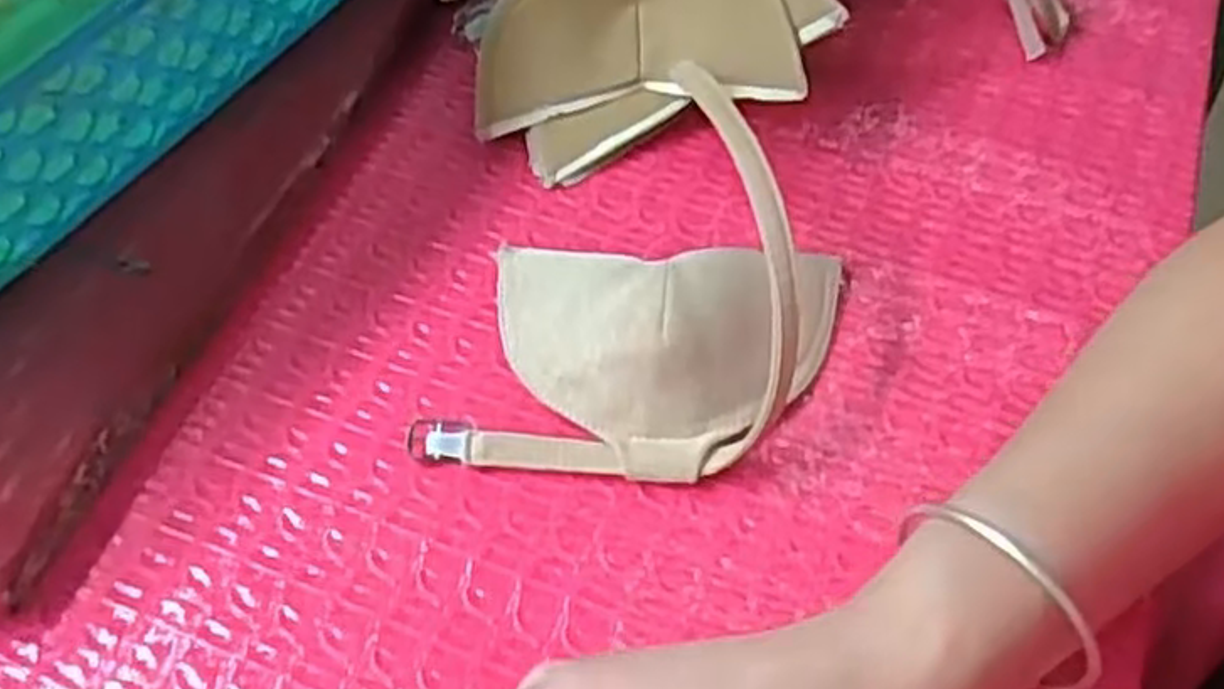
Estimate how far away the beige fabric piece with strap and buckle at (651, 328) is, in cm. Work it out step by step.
Endpoints: (749, 124), (418, 461)
True size ≈ 15.5 cm
Size in pixels = √((749 - 418)² + (461 - 124)²) = 472 px
Focal length ≈ 1150 px
Depth = focal length · true size / size in pixels = 1150 · 15.5 / 472 = 37.8 cm
